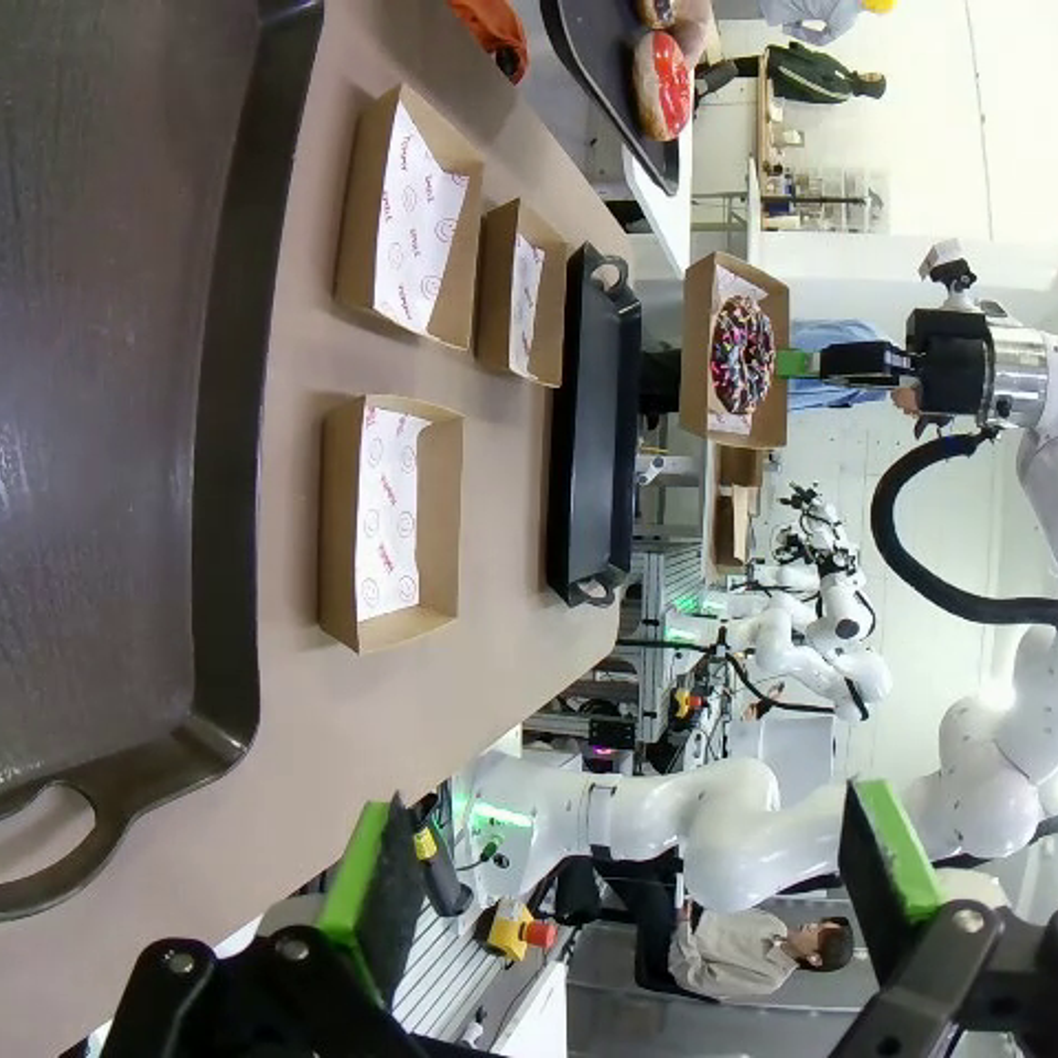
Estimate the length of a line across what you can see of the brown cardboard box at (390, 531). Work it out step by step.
Actual size ≈ 15.7 cm
Opposite edges: (388, 647), (394, 398)
Size in pixels = √((394 − 388)² + (647 − 398)²) = 249 px
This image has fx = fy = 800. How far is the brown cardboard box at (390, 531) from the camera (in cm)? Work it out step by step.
Distance from the camera = focal length × actual size ÷ size in pixels = 800 × 15.7 ÷ 249 = 50.4 cm
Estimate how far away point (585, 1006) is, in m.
3.888
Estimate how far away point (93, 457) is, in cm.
25.7
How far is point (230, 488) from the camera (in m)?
0.323
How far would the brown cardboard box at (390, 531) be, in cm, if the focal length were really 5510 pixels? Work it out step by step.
Distance from the camera = focal length × actual size ÷ size in pixels = 5510 × 15.7 ÷ 249 = 347.4 cm
